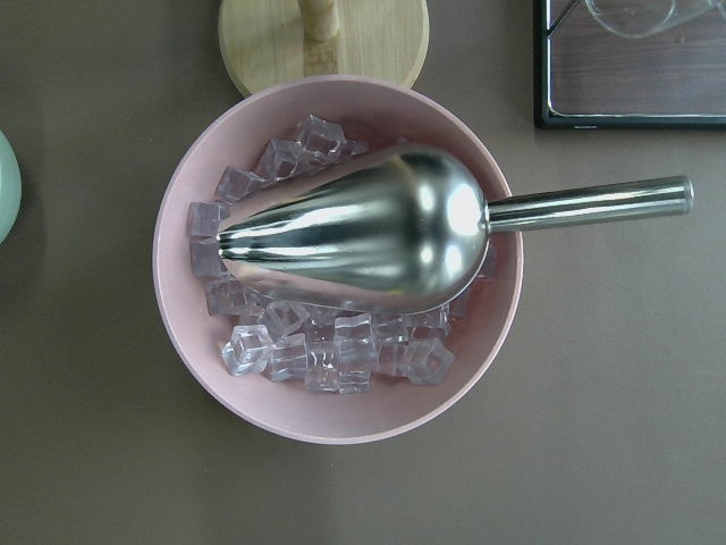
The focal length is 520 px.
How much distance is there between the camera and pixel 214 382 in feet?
0.94

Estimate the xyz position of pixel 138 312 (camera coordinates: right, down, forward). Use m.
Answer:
(-0.163, 0.030, 0.379)

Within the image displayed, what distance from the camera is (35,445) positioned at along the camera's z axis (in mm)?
377

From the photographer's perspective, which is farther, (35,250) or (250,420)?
(35,250)

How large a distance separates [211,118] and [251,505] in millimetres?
281

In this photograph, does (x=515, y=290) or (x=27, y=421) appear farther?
(x=27, y=421)

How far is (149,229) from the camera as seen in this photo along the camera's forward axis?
0.38m

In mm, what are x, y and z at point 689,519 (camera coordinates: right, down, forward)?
(234, 179, 376)

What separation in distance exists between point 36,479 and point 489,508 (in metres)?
0.33

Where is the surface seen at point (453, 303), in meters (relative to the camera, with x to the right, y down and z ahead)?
(0.057, 0.021, 0.334)

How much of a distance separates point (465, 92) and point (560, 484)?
0.29 metres

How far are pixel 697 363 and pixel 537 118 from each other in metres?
0.21

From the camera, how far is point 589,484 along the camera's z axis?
376 millimetres

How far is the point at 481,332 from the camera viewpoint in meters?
0.30

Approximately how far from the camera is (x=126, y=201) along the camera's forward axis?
1.248 ft

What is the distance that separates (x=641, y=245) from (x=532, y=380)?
12.6cm

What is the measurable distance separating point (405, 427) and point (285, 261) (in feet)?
0.36

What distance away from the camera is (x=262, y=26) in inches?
14.60

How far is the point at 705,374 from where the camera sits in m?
0.38

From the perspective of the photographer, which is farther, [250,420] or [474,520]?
[474,520]

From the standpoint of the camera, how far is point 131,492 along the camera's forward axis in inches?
14.81
